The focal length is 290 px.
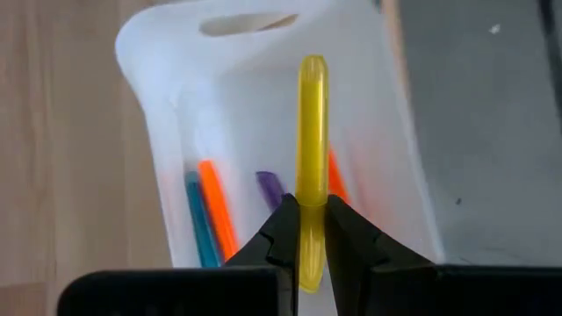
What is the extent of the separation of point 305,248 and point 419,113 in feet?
0.634

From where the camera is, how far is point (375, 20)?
5.86 inches

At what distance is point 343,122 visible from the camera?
0.212 meters

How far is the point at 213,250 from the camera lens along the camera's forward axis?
0.198 meters

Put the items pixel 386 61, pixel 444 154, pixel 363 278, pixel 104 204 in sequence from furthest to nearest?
pixel 444 154 > pixel 104 204 > pixel 386 61 > pixel 363 278

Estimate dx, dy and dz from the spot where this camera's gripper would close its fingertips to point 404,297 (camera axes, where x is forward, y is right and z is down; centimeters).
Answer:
(-6.5, 0.8, 0.3)

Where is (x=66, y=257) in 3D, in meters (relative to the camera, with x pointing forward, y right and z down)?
(0.194, -0.151, 0.068)

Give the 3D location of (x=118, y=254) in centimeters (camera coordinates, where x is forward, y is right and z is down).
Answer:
(19.8, -11.7, 6.7)

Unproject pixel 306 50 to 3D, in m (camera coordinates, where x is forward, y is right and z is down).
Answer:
(0.192, 0.015, -0.073)

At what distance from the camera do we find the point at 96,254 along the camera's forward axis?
0.644 feet

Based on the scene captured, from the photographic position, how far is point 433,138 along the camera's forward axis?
238mm

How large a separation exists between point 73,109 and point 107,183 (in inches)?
2.36

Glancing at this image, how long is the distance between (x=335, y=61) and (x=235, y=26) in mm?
67

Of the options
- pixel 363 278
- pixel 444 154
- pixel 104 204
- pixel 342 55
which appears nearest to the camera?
pixel 363 278

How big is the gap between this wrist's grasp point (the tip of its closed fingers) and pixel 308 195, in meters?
0.016

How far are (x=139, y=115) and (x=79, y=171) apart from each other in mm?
57

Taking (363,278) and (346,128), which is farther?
(346,128)

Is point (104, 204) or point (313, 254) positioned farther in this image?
point (104, 204)

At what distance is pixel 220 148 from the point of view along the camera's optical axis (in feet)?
0.699

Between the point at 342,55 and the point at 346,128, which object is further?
the point at 346,128

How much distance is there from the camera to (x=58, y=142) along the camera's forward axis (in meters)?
0.202

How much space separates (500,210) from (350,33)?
7.96 inches

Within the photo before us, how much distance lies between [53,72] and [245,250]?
0.230 meters

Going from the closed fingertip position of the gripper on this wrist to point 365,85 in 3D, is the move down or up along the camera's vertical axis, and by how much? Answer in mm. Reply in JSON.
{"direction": "up", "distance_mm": 64}

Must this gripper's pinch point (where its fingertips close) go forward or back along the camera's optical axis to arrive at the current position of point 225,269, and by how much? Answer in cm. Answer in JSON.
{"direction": "back", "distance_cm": 7.3}

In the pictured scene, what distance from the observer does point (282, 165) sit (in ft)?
0.712

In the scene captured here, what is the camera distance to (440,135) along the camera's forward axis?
0.239m
